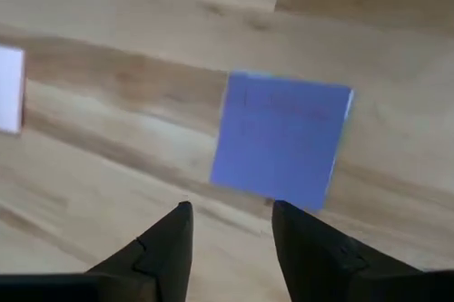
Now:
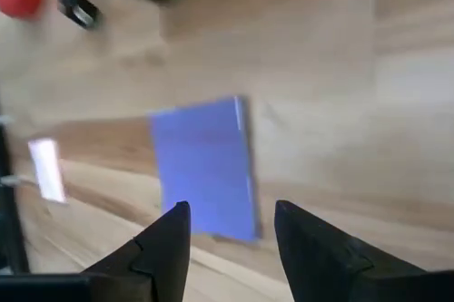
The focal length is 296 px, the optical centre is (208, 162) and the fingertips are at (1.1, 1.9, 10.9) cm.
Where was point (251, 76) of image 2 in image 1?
[364, 77]
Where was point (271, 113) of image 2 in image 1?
[375, 111]
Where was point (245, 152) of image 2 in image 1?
[339, 136]
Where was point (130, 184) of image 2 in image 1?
[159, 134]
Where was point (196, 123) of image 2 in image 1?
[292, 98]
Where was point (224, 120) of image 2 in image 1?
[331, 104]
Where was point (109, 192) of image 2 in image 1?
[112, 135]
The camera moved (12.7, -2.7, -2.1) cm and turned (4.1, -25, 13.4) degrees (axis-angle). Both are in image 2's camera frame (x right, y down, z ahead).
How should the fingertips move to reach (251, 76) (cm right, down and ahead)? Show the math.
Match in image 1: (364, 77)
Lens distortion: small
With the camera's turn undone = (364, 77) rotated by (-4.1, 25, -13.4) degrees = (548, 4)
Shift in x = 548 - 251 = 297 px
Pixels from centre = 548 - 208 = 340 px
Depth = (focal length * move right - pixels from centre * move ahead) / shift = (296 * 12.7 - 340 * (-2.1)) / 297 = (3759.2 - (-714)) / 297 = 4473.2 / 297 = 15.1 cm
Right of the camera = (x - centre x) * depth / focal length = (251 - 208) * 15.1 / 296 = 2.2 cm
Down from the camera = (y - centre y) * depth / focal length = (76 - 162) * 15.1 / 296 = -4.4 cm
Offset = (right, down, depth) - fingertips = (2.2, -4.4, 15.1) - (1.1, 1.9, 10.9) = (1.1, -6.3, 4.2) cm
Between the fingers? no
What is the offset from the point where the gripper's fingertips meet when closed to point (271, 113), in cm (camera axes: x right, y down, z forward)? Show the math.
Match in image 1: (375, 111)
Lens distortion: small
With the camera's turn undone = (375, 111) rotated by (-4.1, 25, -13.4) degrees = (587, 41)
Shift in x = 587 - 271 = 316 px
Pixels from centre = 587 - 208 = 379 px
Depth = (focal length * move right - pixels from centre * move ahead) / shift = (296 * 12.7 - 379 * (-2.1)) / 316 = (3759.2 - (-795.9)) / 316 = 4555.1 / 316 = 14.4 cm
Right of the camera = (x - centre x) * depth / focal length = (271 - 208) * 14.4 / 296 = 3.1 cm
Down from the camera = (y - centre y) * depth / focal length = (113 - 162) * 14.4 / 296 = -2.4 cm
Offset = (right, down, depth) - fingertips = (3.1, -2.4, 14.4) - (1.1, 1.9, 10.9) = (2.0, -4.3, 3.5) cm
Between the fingers? no
